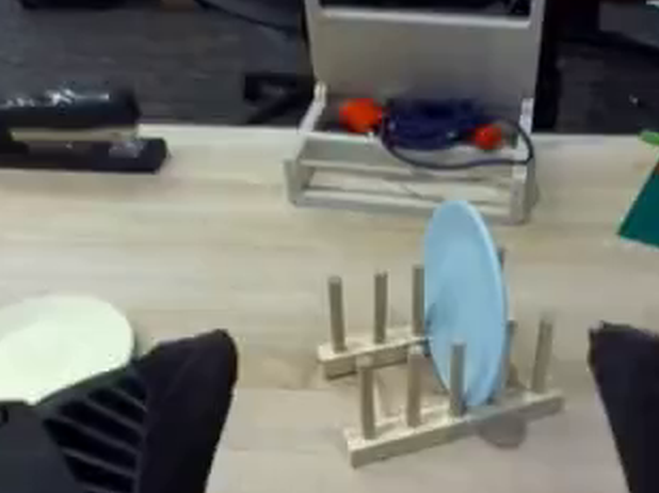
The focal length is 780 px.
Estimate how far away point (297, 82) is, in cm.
253.5
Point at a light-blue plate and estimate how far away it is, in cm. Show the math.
Location: (463, 295)
Endpoints: (462, 201), (468, 405)
Size in pixels = sqrt((468 - 462)^2 + (405 - 201)^2) = 204 px
Actual size: about 11.0 cm
Distance from the camera = focal length * actual size / size in pixels = 780 * 11.0 / 204 = 42.1 cm
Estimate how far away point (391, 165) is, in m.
0.611
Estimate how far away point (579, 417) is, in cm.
45.4
